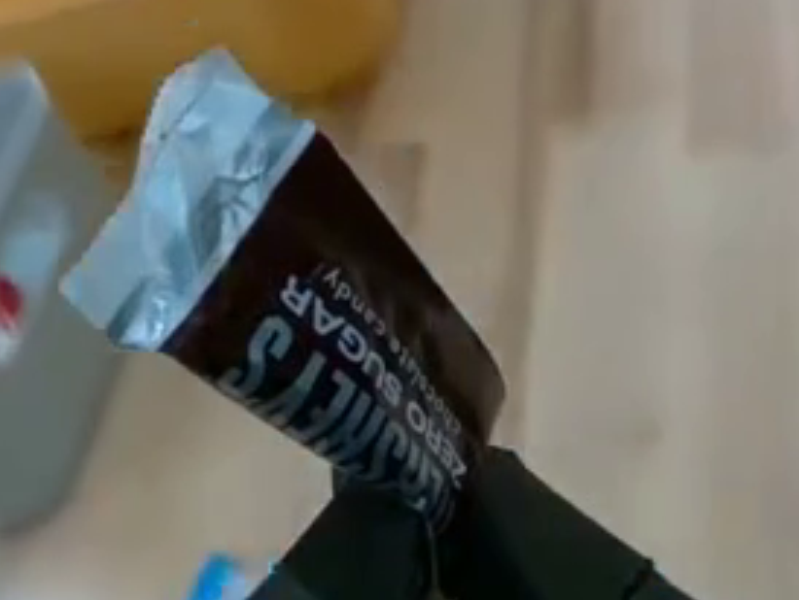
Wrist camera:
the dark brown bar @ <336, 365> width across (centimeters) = 2
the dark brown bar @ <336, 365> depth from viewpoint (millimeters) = 84
